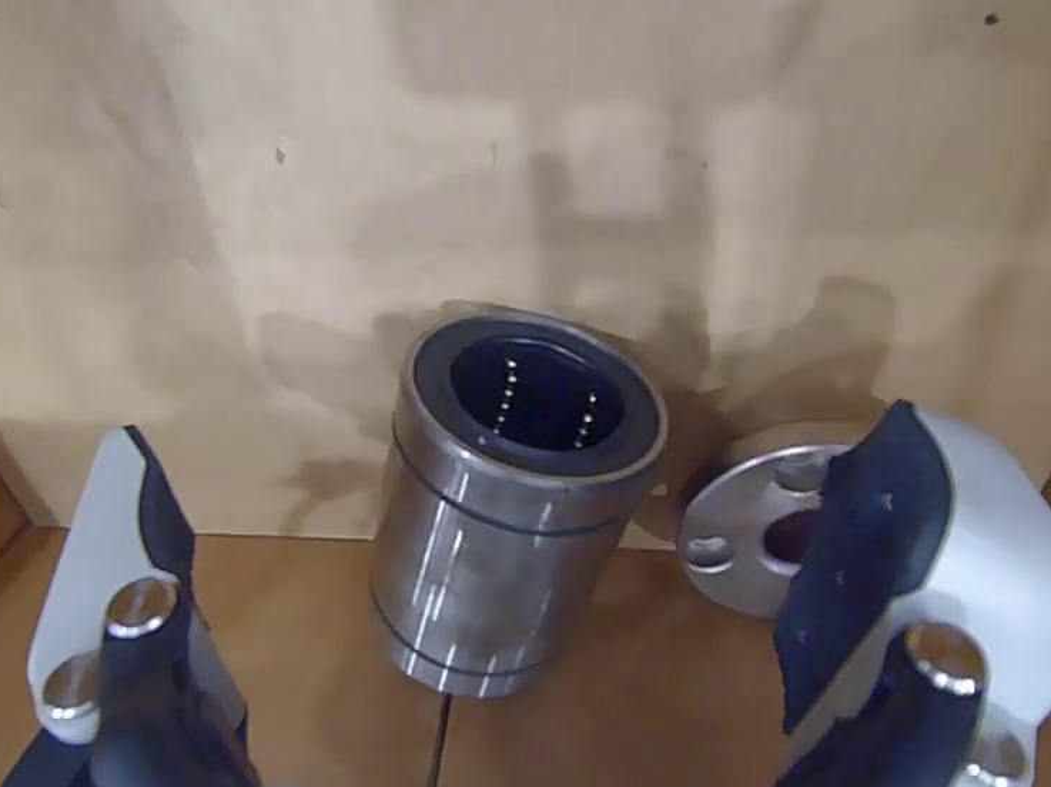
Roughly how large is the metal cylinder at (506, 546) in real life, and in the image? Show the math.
True span ≈ 7.9 cm
Opposite edges: (478, 696), (550, 318)
Span in the image = √((550 - 478)² + (696 - 318)²) = 385 px
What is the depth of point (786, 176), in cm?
12.7
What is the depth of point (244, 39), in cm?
12.1
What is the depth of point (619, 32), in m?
0.114
